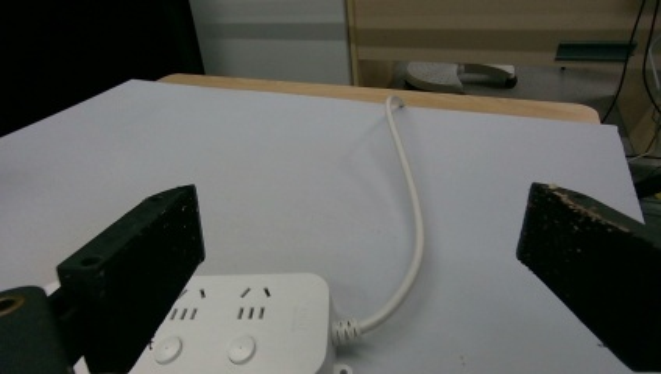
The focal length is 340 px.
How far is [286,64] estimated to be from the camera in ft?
5.034

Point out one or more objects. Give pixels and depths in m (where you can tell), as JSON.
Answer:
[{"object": "strip", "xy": [242, 320], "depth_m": 0.192}, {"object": "cable", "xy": [418, 226]}]

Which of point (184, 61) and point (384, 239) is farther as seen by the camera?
point (184, 61)

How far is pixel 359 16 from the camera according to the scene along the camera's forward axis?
4.392 feet

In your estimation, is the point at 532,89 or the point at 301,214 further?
the point at 532,89

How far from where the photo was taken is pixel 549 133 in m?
0.370

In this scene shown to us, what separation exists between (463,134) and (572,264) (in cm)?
33.3

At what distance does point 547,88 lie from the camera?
1.578 metres

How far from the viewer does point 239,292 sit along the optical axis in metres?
0.208

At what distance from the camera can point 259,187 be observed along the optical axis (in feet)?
1.135

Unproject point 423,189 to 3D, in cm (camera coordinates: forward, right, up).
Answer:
(31.6, 8.7, -0.3)

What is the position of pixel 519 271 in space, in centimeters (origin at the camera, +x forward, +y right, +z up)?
(23.3, 13.1, -5.9)

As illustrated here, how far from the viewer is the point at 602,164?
0.318 meters

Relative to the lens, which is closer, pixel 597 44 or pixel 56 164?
pixel 56 164

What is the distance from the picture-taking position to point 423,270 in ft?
0.799

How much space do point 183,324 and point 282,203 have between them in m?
0.148

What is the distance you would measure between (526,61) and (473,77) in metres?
0.597

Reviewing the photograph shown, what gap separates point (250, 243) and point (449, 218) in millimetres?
168
